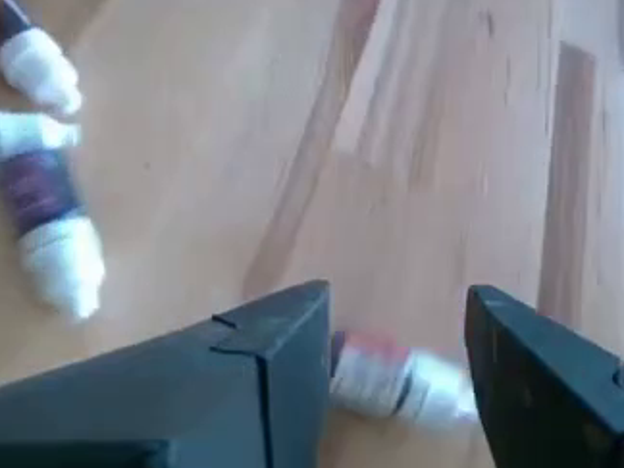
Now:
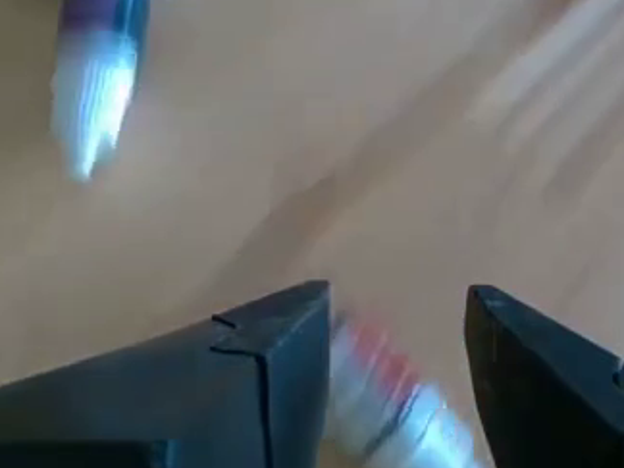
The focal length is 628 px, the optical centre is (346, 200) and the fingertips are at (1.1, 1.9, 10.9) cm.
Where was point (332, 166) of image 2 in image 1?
[260, 236]
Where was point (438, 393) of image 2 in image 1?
[434, 357]
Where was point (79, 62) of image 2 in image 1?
[48, 241]
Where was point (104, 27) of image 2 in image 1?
[57, 207]
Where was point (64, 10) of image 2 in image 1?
[9, 206]
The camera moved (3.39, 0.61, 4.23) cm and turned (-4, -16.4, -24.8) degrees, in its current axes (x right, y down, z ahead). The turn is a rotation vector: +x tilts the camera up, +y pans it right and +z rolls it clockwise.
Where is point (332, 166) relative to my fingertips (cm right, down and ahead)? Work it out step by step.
Same point in image 1: (260, 236)
Lens distortion: small
Corrected for the turn = (260, 236) rotated by (4, 16.4, 24.8) degrees = (438, 192)
Parallax in x = 438 − 332 = 106 px
Pixels from centre = 438 − 346 = 92 px
Depth = (focal length × move right − pixels from centre × move ahead) ÷ parallax = (628 × 3.39 − 92 × 4.23) ÷ 106 = (2128.92 − 389.16) ÷ 106 = 1739.76 ÷ 106 = 16.4 cm
Right of the camera = (x − centre x) × depth ÷ focal length = (332 − 346) × 16.4 ÷ 628 = -0.4 cm
Down from the camera = (y − centre y) × depth ÷ focal length = (166 − 200) × 16.4 ÷ 628 = -0.9 cm
Offset = (right, down, depth) − fingertips = (-0.4, -0.9, 16.4) − (1.1, 1.9, 10.9) = (-1.5, -2.8, 5.5) cm
Is that point where the fingertips would close? no
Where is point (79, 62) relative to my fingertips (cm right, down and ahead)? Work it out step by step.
Same point in image 1: (48, 241)
Lens distortion: small
Corrected for the turn = (48, 241) rotated by (4, 16.4, 24.8) degrees = (259, 115)
Parallax in x = 259 − 79 = 180 px
Pixels from centre = 259 − 346 = -87 px
Depth = (focal length × move right − pixels from centre × move ahead) ÷ parallax = (628 × 3.39 − (-87) × 4.23) ÷ 180 = (2128.92 − (-368.01)) ÷ 180 = 2496.93 ÷ 180 = 13.9 cm
Right of the camera = (x − centre x) × depth ÷ focal length = (79 − 346) × 13.9 ÷ 628 = -5.9 cm
Down from the camera = (y − centre y) × depth ÷ focal length = (62 − 200) × 13.9 ÷ 628 = -3.1 cm
Offset = (right, down, depth) − fingertips = (-5.9, -3.1, 13.9) − (1.1, 1.9, 10.9) = (-7.0, -5.0, 3.0) cm
Is that point where the fingertips would close? no
